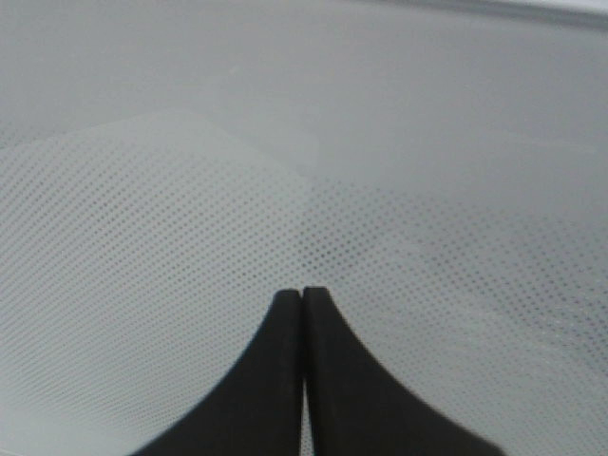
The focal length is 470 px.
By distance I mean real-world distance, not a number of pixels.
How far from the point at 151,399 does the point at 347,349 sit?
215 mm

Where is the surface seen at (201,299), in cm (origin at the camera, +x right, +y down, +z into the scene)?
(-5.1, 4.7, 23.6)

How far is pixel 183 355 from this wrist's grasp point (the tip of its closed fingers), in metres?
0.156

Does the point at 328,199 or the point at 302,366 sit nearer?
the point at 302,366

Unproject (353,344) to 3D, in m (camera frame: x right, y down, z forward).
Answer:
(0.010, 0.026, 0.089)

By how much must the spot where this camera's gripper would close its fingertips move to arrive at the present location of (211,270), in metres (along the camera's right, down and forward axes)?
(-0.044, -0.001, 0.107)

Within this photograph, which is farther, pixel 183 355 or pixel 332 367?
pixel 183 355

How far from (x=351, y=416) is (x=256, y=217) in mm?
157

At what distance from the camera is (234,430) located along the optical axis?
6.4cm

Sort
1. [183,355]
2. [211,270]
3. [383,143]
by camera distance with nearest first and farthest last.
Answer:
[383,143] → [211,270] → [183,355]

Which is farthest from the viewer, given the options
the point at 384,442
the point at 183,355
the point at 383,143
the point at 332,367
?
the point at 183,355

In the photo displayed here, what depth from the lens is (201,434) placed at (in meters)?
0.064

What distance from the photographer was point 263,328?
9.7 cm

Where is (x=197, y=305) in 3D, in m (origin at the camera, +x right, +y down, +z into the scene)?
(-0.053, 0.050, 0.237)

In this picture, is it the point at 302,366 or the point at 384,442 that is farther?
the point at 302,366

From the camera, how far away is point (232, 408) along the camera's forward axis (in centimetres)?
7.0

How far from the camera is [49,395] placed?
243 mm

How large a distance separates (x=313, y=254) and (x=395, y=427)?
0.554ft

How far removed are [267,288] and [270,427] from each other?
0.584ft

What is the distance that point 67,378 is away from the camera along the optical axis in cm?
24.1

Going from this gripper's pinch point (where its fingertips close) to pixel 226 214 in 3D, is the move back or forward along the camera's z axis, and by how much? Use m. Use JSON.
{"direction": "forward", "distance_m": 0.092}

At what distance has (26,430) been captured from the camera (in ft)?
0.815

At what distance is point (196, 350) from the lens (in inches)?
9.97

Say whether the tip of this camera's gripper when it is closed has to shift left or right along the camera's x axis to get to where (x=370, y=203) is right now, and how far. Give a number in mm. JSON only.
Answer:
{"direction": "right", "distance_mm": 32}

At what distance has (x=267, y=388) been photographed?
0.076 metres

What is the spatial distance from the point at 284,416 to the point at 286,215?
15.8cm
